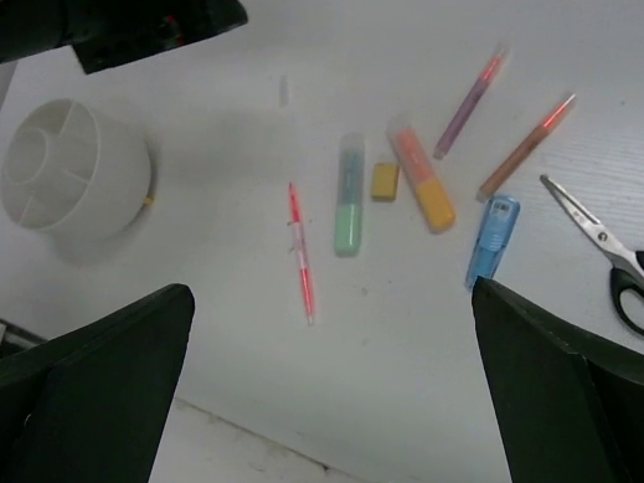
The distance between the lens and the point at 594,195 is 0.393 m.
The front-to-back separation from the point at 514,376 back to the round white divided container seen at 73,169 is 0.408 m.
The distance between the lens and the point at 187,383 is 0.520 m.
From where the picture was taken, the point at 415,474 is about 0.414 m away.
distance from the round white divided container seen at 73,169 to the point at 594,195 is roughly 0.503 m
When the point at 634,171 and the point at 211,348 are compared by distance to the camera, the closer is the point at 634,171.
